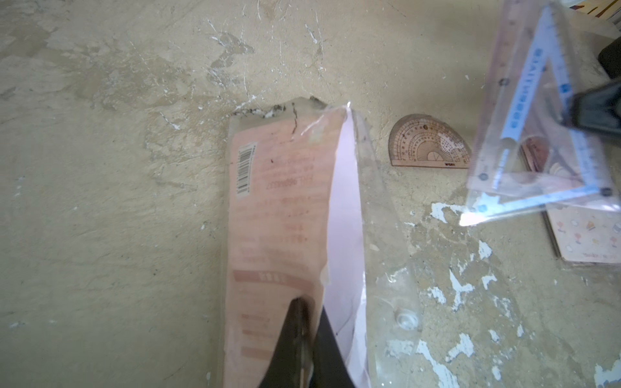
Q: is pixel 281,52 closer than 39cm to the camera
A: Yes.
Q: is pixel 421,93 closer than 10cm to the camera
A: No.
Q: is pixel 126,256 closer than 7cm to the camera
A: No.
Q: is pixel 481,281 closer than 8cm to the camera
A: No.
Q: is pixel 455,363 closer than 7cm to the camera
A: No.
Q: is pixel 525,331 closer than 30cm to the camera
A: Yes.
